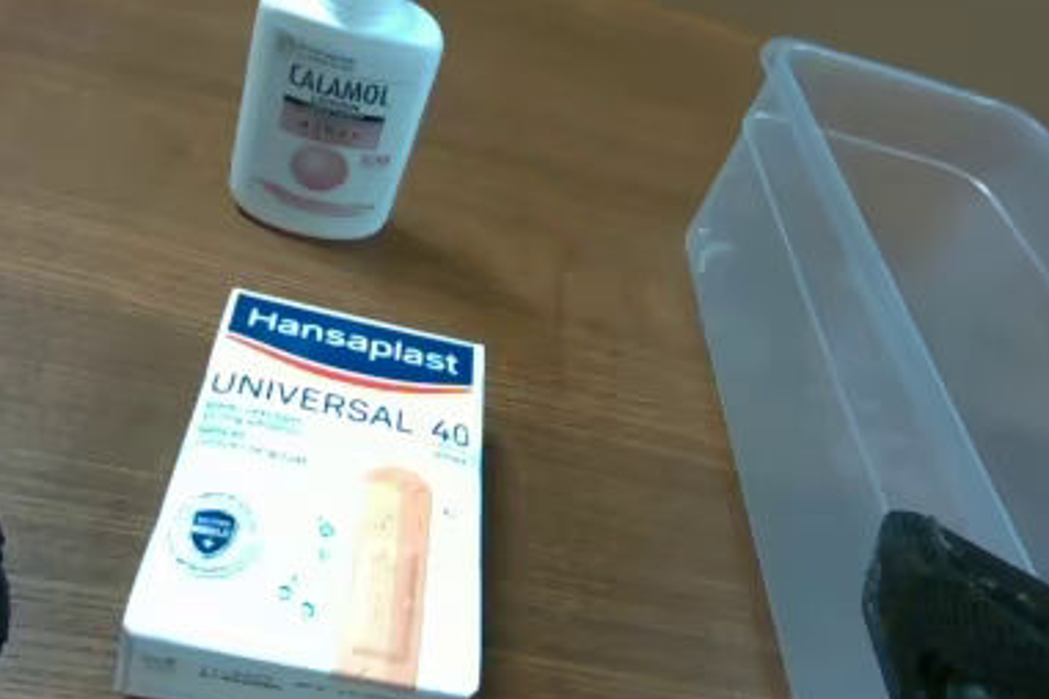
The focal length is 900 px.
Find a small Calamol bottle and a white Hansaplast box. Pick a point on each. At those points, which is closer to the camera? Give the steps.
Small Calamol bottle: pixel (345, 42), depth ≈ 28.7 cm
White Hansaplast box: pixel (304, 620), depth ≈ 20.3 cm
Comparison: 20.3 < 28.7
Closer to the camera: white Hansaplast box
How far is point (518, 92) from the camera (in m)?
0.474
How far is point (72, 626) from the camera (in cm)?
22.3
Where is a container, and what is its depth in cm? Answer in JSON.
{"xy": [926, 276], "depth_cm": 39.8}
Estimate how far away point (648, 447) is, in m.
0.319
